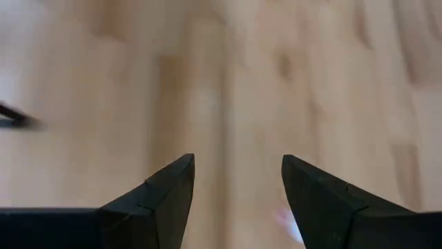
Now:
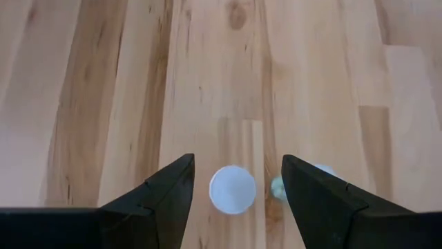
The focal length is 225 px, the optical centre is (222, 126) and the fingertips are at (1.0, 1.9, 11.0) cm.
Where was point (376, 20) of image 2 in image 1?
[402, 65]
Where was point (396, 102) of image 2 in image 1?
[424, 141]
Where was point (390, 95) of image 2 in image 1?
[418, 134]
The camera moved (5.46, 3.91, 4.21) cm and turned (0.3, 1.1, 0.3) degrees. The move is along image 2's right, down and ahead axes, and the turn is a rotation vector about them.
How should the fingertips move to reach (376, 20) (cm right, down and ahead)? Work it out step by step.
Match in image 1: (402, 65)
Lens distortion: small
Without the rotation = (402, 65) rotated by (-0.3, -1.1, -0.3) degrees = (394, 66)
Disparity in y = 66 - 20 = 46 px
Pixels from centre = 66 - 126 = -60 px
Depth = (focal length · move down - pixels from centre · move ahead) / disparity = (225 · 3.91 - (-60) · 4.21) / 46 = (879.75 - (-252.6)) / 46 = 1132.35 / 46 = 24.6 cm
Right of the camera ≈ 17.1 cm
Down from the camera ≈ -11.8 cm
From the fingertips = (right, down, depth) - fingertips = (17.1, -11.8, 24.6) - (1.0, 1.9, 11.0) = (16.1, -13.7, 13.6) cm
Between the fingers? no
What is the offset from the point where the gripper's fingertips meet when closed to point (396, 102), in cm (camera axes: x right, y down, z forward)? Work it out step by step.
Match in image 1: (424, 141)
Lens distortion: small
Without the rotation = (424, 141) rotated by (-0.3, -1.1, -0.3) degrees = (416, 141)
Disparity in y = 141 - 102 = 39 px
Pixels from centre = 141 - 126 = 15 px
Depth = (focal length · move down - pixels from centre · move ahead) / disparity = (225 · 3.91 - 15 · 4.21) / 39 = (879.75 - 63.15) / 39 = 816.6 / 39 = 20.9 cm
Right of the camera ≈ 16.5 cm
Down from the camera ≈ -2.3 cm
From the fingertips = (right, down, depth) - fingertips = (16.5, -2.3, 20.9) - (1.0, 1.9, 11.0) = (15.5, -4.2, 9.9) cm
Between the fingers? no
